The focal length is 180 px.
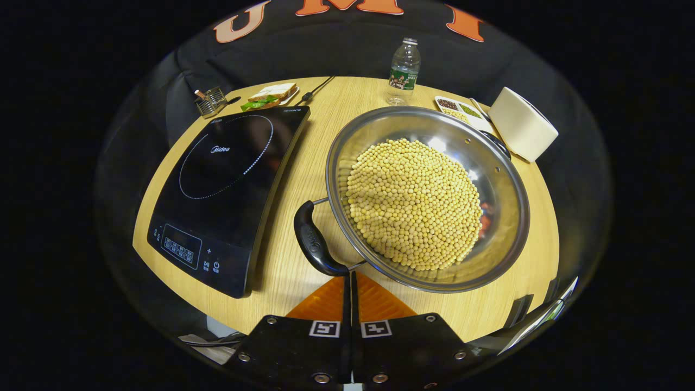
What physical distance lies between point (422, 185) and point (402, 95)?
0.27m

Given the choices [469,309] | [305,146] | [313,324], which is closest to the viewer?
[313,324]

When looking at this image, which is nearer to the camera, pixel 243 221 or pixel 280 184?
pixel 243 221

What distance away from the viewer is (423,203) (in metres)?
0.22

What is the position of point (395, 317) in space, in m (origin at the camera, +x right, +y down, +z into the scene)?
(0.027, 0.077, 0.076)

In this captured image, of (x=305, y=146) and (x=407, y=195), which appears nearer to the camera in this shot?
(x=407, y=195)

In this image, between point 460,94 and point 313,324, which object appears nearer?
point 313,324

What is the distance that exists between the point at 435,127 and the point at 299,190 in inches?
9.61

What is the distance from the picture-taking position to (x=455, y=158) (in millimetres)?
245

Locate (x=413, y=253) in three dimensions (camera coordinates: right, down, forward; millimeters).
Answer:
(75, 70, 183)

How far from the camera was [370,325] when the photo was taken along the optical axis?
0.07 m

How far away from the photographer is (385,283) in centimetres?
18.4

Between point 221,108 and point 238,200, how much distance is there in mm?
498

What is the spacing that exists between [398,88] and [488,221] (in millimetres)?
354

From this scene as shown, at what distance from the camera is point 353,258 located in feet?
0.66

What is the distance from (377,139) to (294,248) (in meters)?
0.21

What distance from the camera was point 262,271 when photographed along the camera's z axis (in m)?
0.19

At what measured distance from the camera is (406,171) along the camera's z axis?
0.24 metres

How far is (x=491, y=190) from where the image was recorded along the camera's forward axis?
20.7 centimetres

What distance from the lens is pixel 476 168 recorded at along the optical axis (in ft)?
0.74

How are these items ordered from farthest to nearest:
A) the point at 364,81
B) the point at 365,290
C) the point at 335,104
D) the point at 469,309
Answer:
the point at 364,81, the point at 335,104, the point at 469,309, the point at 365,290

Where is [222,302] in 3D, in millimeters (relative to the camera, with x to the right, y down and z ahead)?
(-183, 169, 159)

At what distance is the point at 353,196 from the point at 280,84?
468 millimetres
